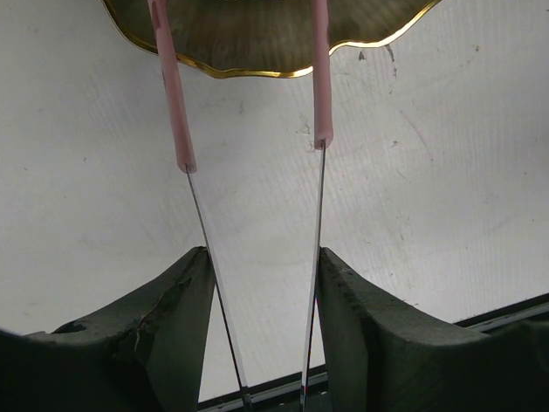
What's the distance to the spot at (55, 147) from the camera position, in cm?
Roughly 22.9 centimetres from the viewpoint.
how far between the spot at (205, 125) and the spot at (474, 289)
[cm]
That's roughly 24.9 centimetres.
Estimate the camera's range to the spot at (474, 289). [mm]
I'd estimate 309 millimetres.
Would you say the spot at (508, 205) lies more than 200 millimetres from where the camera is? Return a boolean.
true
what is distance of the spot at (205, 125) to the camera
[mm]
233 millimetres or so.
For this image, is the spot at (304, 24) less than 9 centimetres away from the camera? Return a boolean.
false
